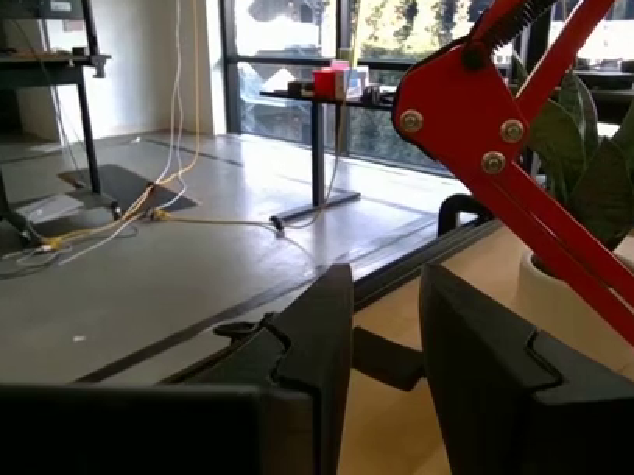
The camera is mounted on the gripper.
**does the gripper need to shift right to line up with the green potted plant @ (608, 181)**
Yes

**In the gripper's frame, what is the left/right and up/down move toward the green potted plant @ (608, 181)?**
It's 17.4 cm to the right and 5.1 cm down in the gripper's frame.

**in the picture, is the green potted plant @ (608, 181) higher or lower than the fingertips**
The green potted plant @ (608, 181) is higher in the picture.

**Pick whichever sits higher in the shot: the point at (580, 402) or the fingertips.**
In the shot, the fingertips appear higher than the point at (580, 402).

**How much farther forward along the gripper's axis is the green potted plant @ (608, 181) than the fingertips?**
Close to 23.5 cm.

